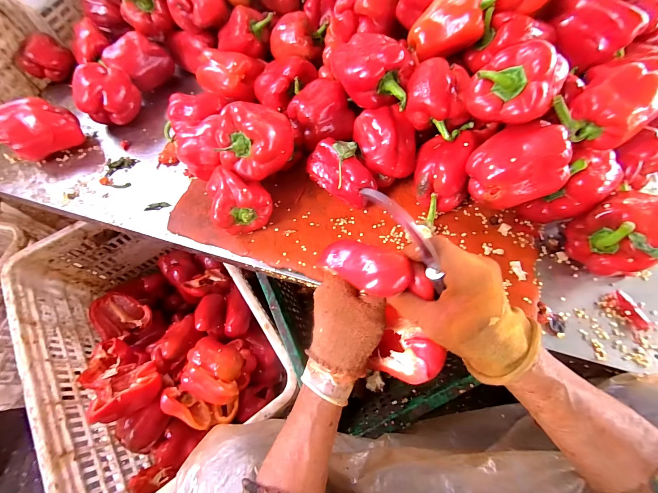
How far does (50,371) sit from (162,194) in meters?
0.358

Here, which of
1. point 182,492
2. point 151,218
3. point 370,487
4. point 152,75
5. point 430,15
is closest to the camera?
point 370,487

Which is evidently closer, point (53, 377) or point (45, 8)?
point (53, 377)

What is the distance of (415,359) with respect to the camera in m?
0.282

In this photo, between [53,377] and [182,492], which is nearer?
[182,492]

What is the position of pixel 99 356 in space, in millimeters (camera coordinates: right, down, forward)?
(-453, 217, 558)

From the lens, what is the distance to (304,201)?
1.471 ft

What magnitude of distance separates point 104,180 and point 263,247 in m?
0.311

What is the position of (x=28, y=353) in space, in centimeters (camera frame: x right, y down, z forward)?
(-50.0, 17.8, 47.1)

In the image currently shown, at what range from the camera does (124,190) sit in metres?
0.469

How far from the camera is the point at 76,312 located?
0.623 meters

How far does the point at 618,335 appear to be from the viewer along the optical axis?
0.344 meters

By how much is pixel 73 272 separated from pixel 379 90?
2.369 feet

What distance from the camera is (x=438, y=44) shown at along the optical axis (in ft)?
1.257

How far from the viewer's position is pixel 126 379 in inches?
19.98

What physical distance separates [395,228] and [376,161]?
10.0cm

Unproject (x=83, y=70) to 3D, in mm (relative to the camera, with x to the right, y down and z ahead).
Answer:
(-413, -296, 475)

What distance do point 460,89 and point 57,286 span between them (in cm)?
82.7

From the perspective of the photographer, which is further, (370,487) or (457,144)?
(457,144)

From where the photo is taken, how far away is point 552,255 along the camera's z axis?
0.396 meters

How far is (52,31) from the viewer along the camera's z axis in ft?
1.900

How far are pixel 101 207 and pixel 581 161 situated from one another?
675mm

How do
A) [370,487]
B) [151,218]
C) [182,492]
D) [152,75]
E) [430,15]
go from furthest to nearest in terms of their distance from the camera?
[152,75]
[151,218]
[430,15]
[182,492]
[370,487]
